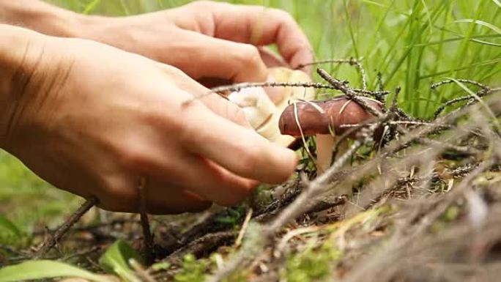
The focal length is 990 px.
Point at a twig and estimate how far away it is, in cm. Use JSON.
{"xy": [145, 223], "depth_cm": 58.2}
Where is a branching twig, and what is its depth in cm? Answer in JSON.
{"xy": [65, 227], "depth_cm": 58.1}
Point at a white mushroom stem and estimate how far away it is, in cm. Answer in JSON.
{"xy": [327, 150], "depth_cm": 60.2}
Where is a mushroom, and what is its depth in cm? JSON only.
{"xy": [324, 123], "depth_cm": 56.5}
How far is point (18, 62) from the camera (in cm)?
56.2
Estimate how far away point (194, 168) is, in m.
0.555
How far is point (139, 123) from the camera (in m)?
0.548
